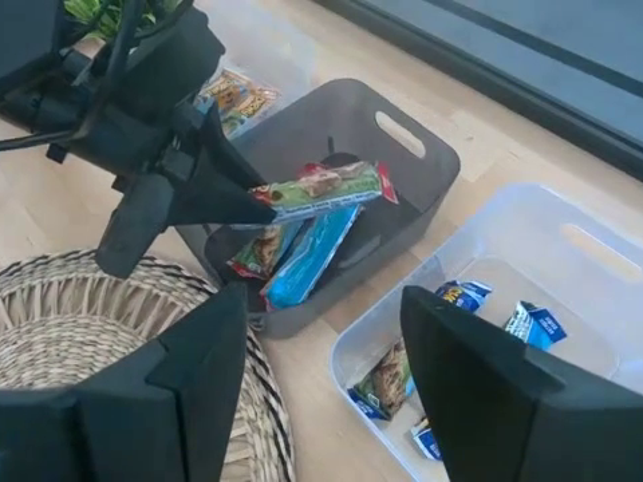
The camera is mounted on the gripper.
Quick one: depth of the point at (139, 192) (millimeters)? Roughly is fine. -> 214
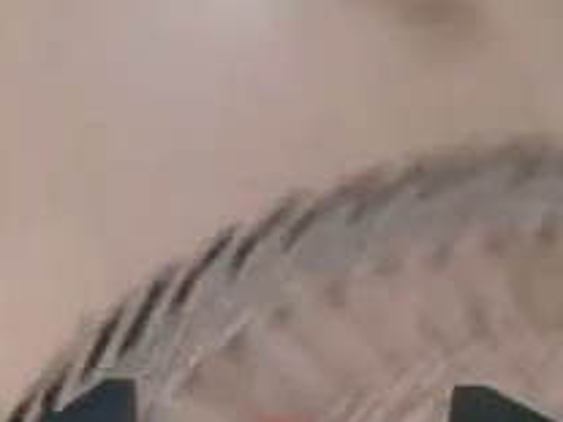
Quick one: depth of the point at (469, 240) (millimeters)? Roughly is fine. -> 268
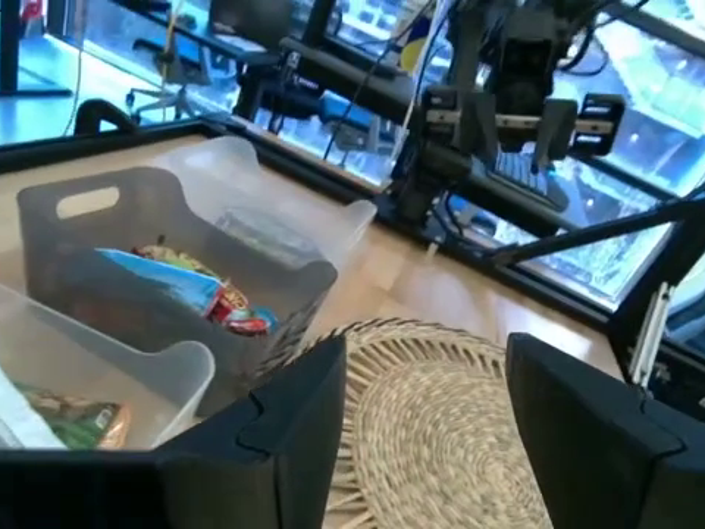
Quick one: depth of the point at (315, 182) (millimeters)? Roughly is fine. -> 751
